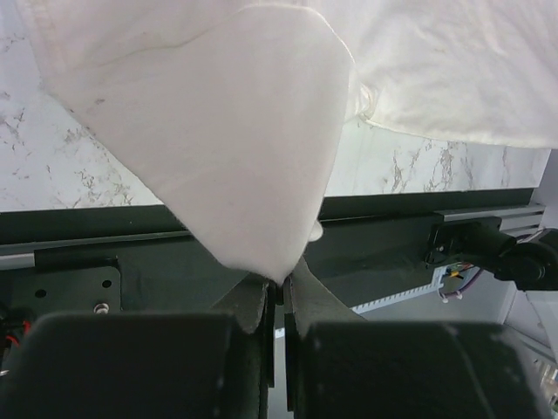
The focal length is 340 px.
Okay, point (397, 340) versus point (64, 182): which one's closer to the camera?
Answer:
point (397, 340)
I need to know which of point (452, 236) and point (51, 257) is farther from the camera.
Answer:
point (452, 236)
Can you tell how far point (22, 99) is from the camera in centimeters?
Answer:
roughly 20.1 centimetres
